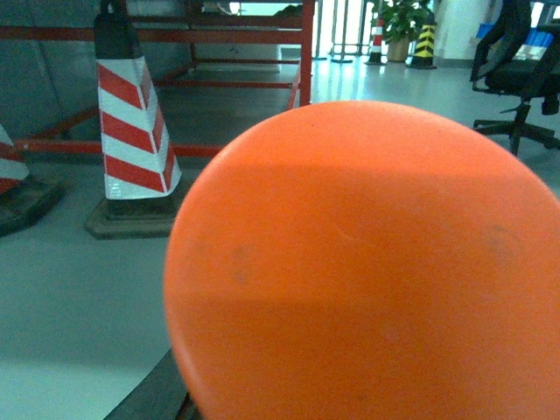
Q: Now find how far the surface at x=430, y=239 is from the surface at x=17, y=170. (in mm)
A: 1526 mm
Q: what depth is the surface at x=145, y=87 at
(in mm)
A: 1057 mm
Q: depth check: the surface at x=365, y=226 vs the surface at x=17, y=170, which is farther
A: the surface at x=17, y=170
